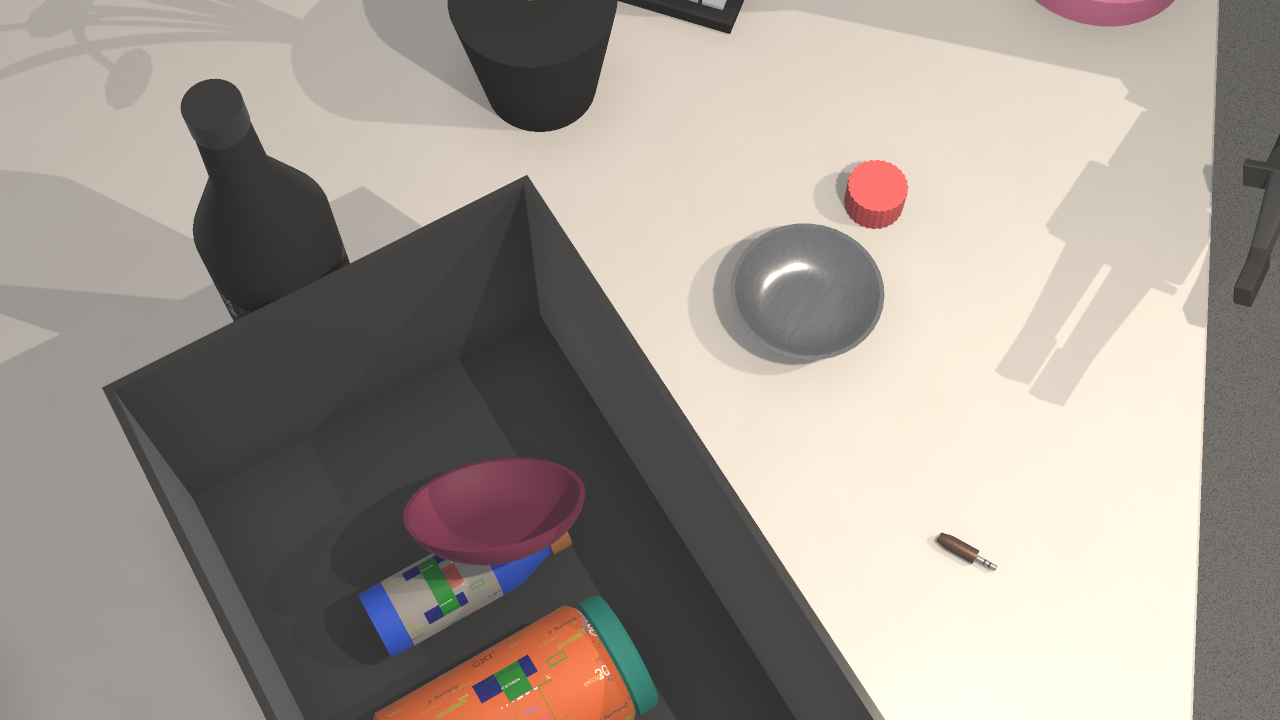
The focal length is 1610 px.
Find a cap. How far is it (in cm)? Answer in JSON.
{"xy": [875, 194], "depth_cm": 108.0}
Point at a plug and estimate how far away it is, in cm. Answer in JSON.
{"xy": [963, 550], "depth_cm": 99.0}
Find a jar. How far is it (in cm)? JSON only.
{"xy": [542, 675], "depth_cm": 88.3}
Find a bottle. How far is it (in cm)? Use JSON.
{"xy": [442, 594], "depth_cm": 94.2}
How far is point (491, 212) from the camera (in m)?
0.919
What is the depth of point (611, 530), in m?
1.001
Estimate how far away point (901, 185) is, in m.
1.083
